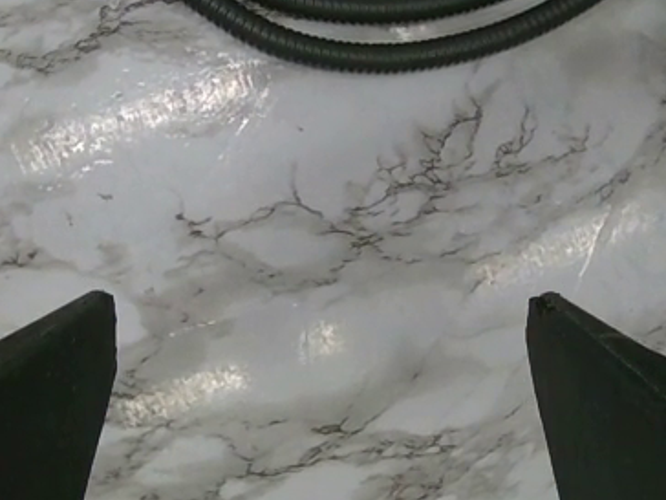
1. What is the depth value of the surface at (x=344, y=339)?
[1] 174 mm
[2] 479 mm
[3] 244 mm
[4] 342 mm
4
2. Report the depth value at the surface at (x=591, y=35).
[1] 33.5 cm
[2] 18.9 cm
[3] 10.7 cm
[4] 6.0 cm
1
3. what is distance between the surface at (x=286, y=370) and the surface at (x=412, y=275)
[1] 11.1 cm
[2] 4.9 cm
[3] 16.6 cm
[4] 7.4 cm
4
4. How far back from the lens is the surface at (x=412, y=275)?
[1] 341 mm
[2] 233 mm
1
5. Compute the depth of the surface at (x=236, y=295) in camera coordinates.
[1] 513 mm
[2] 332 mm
2
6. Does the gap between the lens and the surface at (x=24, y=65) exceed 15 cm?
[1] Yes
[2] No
1
